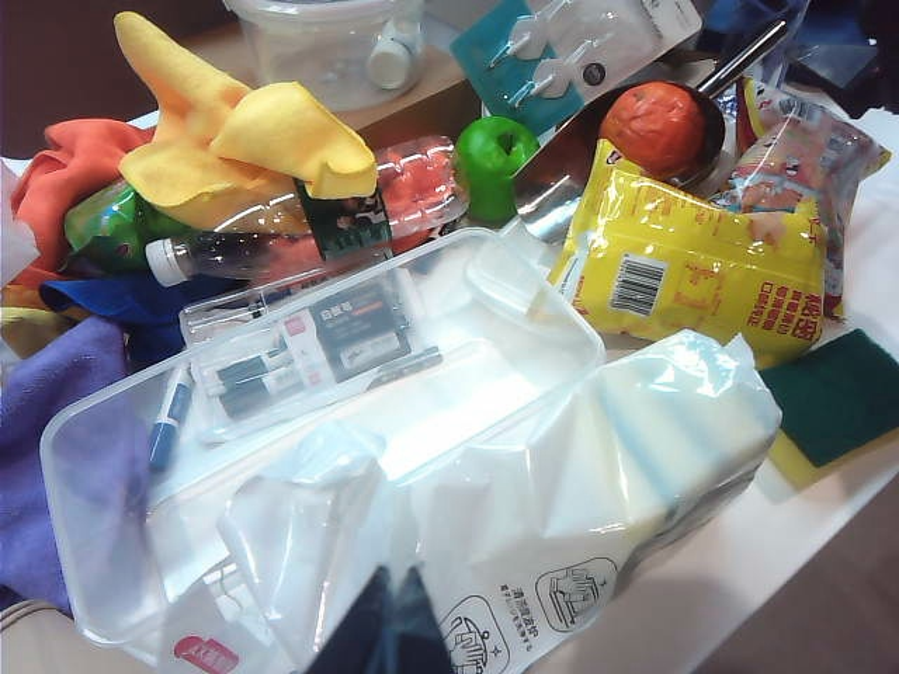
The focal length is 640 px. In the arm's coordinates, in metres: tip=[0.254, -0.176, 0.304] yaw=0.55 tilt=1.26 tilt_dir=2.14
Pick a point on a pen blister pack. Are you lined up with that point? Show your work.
Pen blister pack: at (302, 353)
Going straight down, the gripper lands: below the picture
Error right in the picture ≈ -0.125 m
Error up in the picture ≈ 0.268 m
Picture right, in the arm's axes = (cos(yaw), sin(yaw)) = (cos(0.55), sin(0.55)) = (0.853, 0.523)
Picture up, in the arm's axes = (-sin(yaw), cos(yaw)) = (-0.523, 0.853)
Move = error right * picture right + error up * picture up = -0.125 * (0.853, 0.523) + 0.268 * (-0.523, 0.853) = (-0.247, 0.163) m
Goal = tip + move = (0.254, -0.176) + (-0.247, 0.163) = (0.007, -0.013) m
Distance to move = sqrt((-0.247)^2 + 0.163^2) = 0.296 m
Lined up (within 0.02 m)? 0.296 >= 0.02, so no
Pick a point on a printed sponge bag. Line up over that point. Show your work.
Printed sponge bag: at (562, 534)
Going straight down, the gripper lands: below the picture
Error right in the picture ≈ 0.041 m
Error up in the picture ≈ 0.092 m
Picture right, in the arm's axes = (cos(yaw), sin(yaw)) = (cos(0.55), sin(0.55)) = (0.853, 0.523)
Picture up, in the arm's axes = (-sin(yaw), cos(yaw)) = (-0.523, 0.853)
Move = error right * picture right + error up * picture up = 0.041 * (0.853, 0.523) + 0.092 * (-0.523, 0.853) = (-0.013, 0.100) m
Goal = tip + move = (0.254, -0.176) + (-0.013, 0.100) = (0.241, -0.076) m
Distance to move = sqrt((-0.013)^2 + 0.100^2) = 0.101 m
Lined up to begin with (within 0.02 m)? 0.101 >= 0.02, so no
